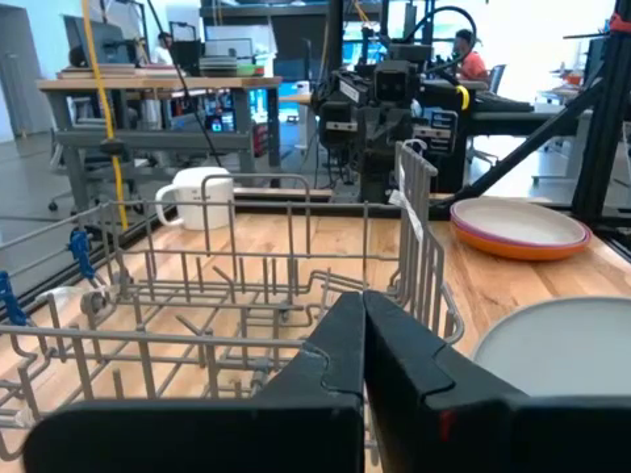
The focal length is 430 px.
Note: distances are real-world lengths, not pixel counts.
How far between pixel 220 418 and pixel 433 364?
4.3 cm

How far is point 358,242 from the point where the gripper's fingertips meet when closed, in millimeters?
553

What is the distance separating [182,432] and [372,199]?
73.9 cm

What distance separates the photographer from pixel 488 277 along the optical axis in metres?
0.536

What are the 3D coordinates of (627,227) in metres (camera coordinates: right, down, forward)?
(0.534, -0.015, 0.710)

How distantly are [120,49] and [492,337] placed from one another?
175.69 inches

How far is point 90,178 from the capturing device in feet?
8.859

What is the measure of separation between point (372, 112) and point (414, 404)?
539mm

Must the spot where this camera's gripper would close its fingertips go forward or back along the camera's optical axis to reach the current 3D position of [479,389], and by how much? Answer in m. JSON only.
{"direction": "back", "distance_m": 0.049}

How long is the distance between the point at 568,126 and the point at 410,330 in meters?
0.757

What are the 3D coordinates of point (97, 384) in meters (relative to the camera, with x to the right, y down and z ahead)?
(-0.185, 0.126, 0.361)

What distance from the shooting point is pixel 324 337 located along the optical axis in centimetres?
7.9

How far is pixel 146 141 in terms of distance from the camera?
2.480 meters

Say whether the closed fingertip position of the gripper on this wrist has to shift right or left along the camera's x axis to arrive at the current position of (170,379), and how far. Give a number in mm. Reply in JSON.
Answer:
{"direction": "left", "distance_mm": 133}

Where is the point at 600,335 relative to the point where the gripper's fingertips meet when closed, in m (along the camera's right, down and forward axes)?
(0.230, 0.064, 0.245)

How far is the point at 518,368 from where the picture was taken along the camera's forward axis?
1.056 ft

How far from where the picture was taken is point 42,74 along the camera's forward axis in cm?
522.9

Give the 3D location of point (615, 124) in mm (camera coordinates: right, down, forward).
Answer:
(479, -179, 664)

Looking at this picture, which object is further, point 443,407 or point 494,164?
point 494,164

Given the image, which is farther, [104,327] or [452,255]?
[452,255]

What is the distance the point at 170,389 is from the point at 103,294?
0.162 meters

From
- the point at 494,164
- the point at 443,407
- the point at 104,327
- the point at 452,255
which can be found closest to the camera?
the point at 443,407

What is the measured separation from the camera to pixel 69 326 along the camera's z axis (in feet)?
1.430

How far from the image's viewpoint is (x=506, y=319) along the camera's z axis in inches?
13.67

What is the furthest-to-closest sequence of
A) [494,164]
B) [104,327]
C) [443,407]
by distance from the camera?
[494,164]
[104,327]
[443,407]

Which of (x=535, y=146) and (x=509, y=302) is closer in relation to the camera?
(x=509, y=302)

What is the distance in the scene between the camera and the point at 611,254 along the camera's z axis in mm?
596
